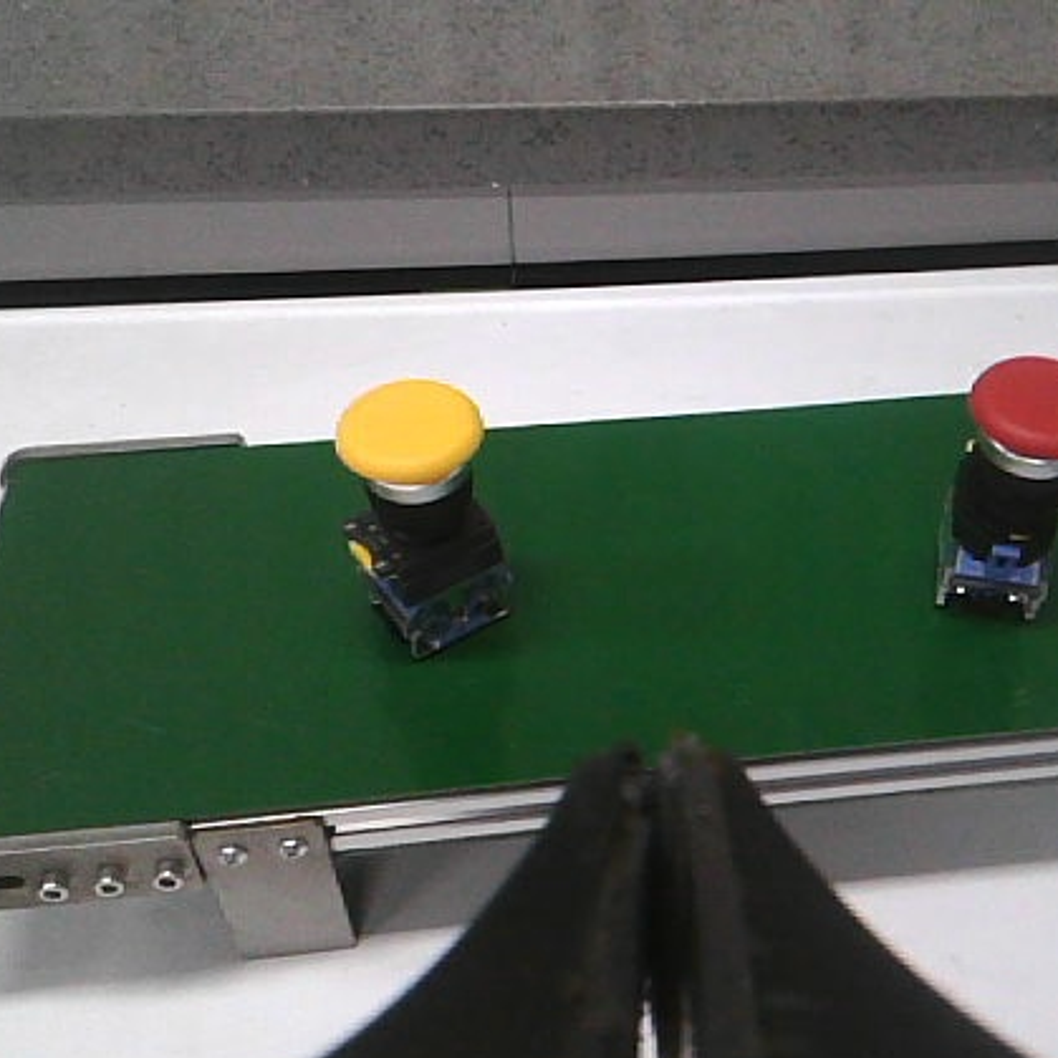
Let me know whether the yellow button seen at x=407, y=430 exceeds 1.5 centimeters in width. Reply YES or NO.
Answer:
YES.
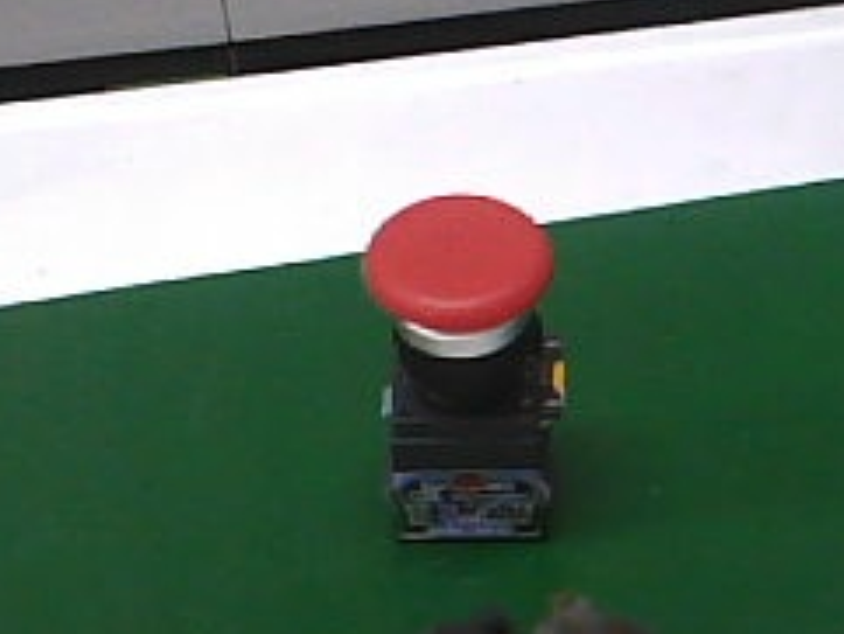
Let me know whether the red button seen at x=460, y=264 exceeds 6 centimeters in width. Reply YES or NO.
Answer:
NO.
